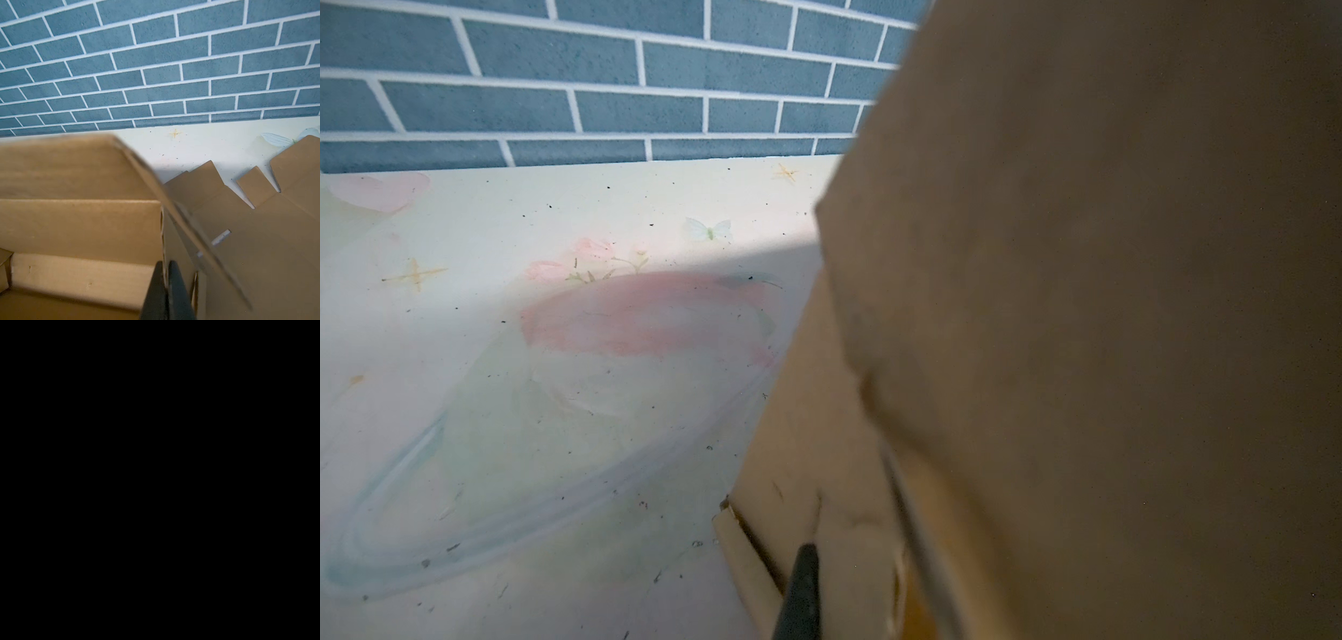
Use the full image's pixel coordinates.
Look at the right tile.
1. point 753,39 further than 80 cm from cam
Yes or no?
no
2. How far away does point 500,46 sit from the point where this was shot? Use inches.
Approximately 11.6 in.
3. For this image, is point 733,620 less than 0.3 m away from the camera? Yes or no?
yes
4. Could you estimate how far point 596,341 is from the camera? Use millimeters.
That's 234 mm.
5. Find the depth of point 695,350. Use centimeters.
Estimated at 25.1 cm.
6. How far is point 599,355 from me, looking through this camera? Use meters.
0.229 m or so.
